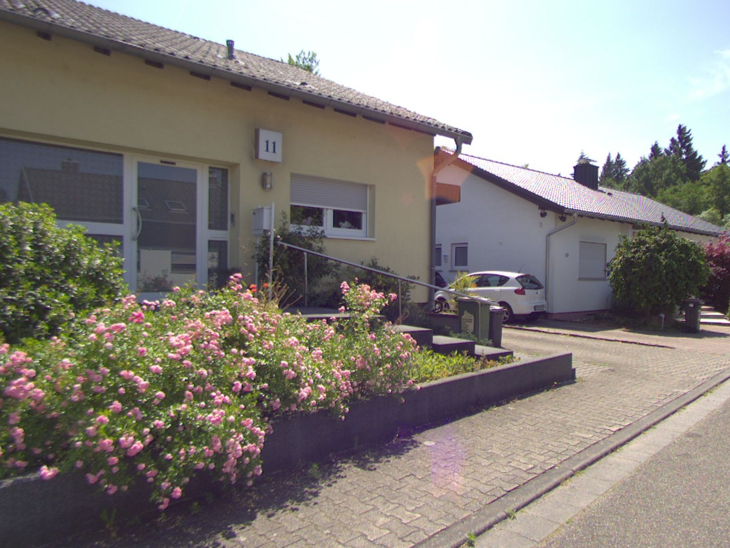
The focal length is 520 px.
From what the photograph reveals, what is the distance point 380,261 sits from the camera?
9501mm

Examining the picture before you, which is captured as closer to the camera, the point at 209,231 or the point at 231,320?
the point at 231,320

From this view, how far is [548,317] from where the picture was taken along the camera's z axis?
1698 cm

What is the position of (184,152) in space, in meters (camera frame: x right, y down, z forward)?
(-2.49, -1.62, 7.47)

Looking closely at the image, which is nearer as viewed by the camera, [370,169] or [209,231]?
[209,231]

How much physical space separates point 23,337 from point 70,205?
3880 millimetres

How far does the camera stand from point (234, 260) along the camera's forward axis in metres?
8.08

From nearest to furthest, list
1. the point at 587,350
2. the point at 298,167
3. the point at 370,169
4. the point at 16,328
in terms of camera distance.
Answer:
the point at 16,328 → the point at 298,167 → the point at 370,169 → the point at 587,350

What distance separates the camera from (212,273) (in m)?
7.99

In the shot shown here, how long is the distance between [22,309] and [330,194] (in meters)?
5.71

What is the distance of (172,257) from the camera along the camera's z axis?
7799 mm

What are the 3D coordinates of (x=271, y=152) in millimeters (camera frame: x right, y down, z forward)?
(-1382, -1759, 7941)

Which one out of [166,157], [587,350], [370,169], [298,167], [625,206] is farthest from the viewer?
[625,206]

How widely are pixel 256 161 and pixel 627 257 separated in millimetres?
11558

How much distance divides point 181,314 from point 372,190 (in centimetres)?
559

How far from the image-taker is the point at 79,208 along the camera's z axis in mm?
7111

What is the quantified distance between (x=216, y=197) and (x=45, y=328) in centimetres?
460

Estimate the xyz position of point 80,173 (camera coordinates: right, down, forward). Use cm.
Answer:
(-369, -126, 710)

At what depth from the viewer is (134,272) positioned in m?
7.42

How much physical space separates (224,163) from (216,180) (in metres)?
0.34

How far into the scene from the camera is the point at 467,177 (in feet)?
66.1

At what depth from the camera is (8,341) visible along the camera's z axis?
3762 mm
